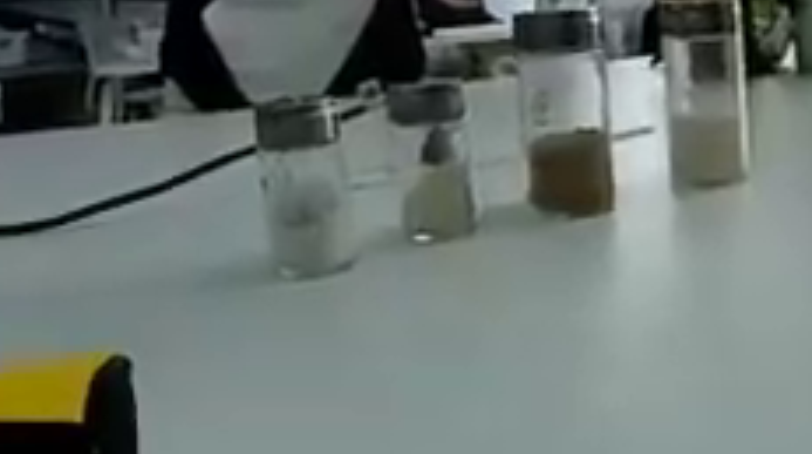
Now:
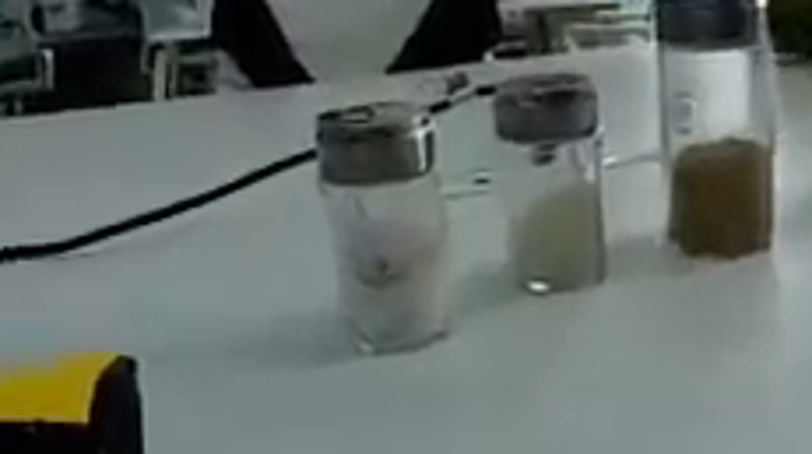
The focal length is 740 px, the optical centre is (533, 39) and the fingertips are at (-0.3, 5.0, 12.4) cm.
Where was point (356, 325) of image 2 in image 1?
[282, 258]
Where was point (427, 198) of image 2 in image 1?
[335, 161]
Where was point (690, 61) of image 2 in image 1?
[543, 65]
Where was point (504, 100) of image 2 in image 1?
[397, 94]
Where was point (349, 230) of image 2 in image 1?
[277, 190]
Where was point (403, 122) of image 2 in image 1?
[319, 105]
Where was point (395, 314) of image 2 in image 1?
[310, 249]
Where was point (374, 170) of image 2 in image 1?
[295, 138]
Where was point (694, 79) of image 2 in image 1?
[548, 80]
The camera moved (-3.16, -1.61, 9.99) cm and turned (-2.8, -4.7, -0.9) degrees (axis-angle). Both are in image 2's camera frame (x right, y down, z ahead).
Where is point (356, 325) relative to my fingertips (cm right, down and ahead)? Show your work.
Same point in image 1: (282, 258)
Lens distortion: large, but it mostly cancels out here
With the camera's turn undone = (282, 258) rotated by (2.8, 4.7, 0.9) degrees = (348, 211)
Disparity in y = 211 − 325 = -114 px
Pixels from centre = 211 − 39 = 172 px
Depth = (focal length × move down − pixels from centre × move ahead) / disparity = (740 × (-1.61) − 172 × 9.99) / (-114) = (-1191.4 − 1718.28) / (-114) = -2909.68 / (-114) = 25.5 cm
Right of the camera ≈ -6.6 cm
Down from the camera ≈ 10.6 cm
From the fingertips = (right, down, depth) − fingertips = (-6.6, 10.6, 25.5) − (-0.3, 5.0, 12.4) = (-6.3, 5.6, 13.1) cm
Would the fingertips close on that exact spot? no
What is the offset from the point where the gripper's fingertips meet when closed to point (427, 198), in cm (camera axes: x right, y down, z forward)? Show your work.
Same point in image 1: (335, 161)
Lens distortion: small
With the camera's turn undone = (335, 161) rotated by (2.8, 4.7, 0.9) degrees = (398, 120)
Disparity in y = 120 − 198 = -78 px
Pixels from centre = 120 − 39 = 81 px
Depth = (focal length × move down − pixels from centre × move ahead) / disparity = (740 × (-1.61) − 81 × 9.99) / (-78) = (-1191.4 − 809.19) / (-78) = -2000.59 / (-78) = 25.6 cm
Right of the camera ≈ -3.8 cm
Down from the camera ≈ 5.7 cm
From the fingertips = (right, down, depth) − fingertips = (-3.8, 5.7, 25.6) − (-0.3, 5.0, 12.4) = (-3.5, 0.7, 13.2) cm
Would the fingertips close on that exact spot? no
